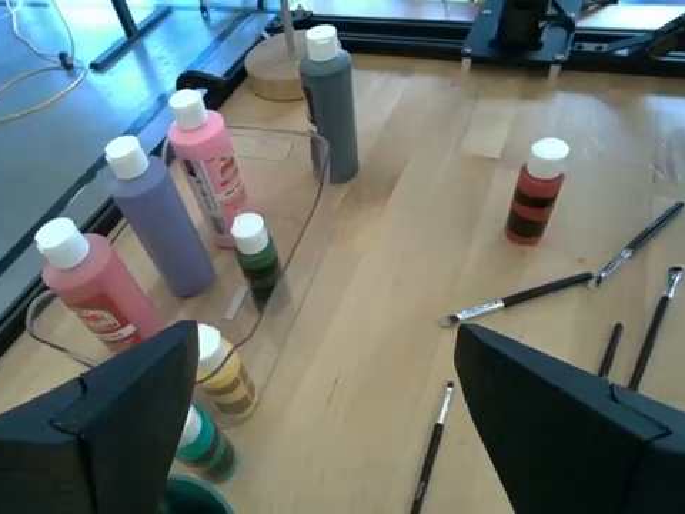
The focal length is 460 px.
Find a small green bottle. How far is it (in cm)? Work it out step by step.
Location: (257, 254)
Endpoints: (240, 266), (277, 252)
Apparent span = √((277 - 240)² + (266 - 252)²) = 40 px
Actual span ≈ 3.3 cm
Distance from the camera = focal length · actual span / apparent span = 460 · 3.3 / 40 = 38.0 cm
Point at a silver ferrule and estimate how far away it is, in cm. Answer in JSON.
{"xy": [483, 307], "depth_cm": 39.0}
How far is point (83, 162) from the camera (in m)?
2.127
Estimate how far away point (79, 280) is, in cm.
30.5
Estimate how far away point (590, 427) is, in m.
0.065
